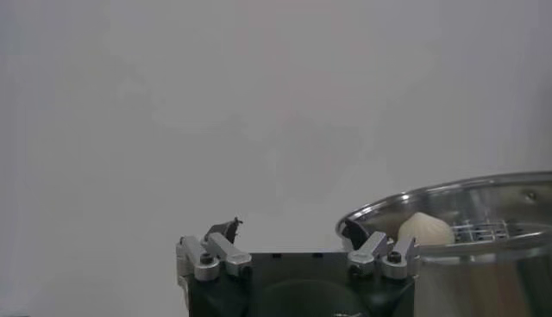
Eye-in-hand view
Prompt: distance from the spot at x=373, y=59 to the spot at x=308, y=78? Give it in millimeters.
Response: 170

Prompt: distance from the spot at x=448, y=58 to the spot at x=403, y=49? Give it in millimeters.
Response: 129

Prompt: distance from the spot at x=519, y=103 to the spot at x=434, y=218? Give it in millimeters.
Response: 582

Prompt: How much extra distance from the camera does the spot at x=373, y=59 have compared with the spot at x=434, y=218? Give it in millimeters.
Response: 260

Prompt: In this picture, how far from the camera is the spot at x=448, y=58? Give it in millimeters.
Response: 713

